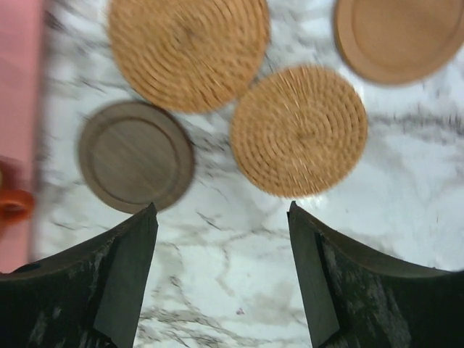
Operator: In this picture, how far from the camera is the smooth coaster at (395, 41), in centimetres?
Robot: 19 centimetres
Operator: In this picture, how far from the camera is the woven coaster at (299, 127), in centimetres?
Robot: 21 centimetres
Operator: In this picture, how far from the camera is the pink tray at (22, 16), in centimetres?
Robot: 19 centimetres
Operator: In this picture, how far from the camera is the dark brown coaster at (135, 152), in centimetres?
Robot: 21 centimetres
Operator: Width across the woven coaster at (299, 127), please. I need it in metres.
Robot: 0.10 metres
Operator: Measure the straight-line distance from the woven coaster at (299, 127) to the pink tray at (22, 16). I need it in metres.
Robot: 0.20 metres
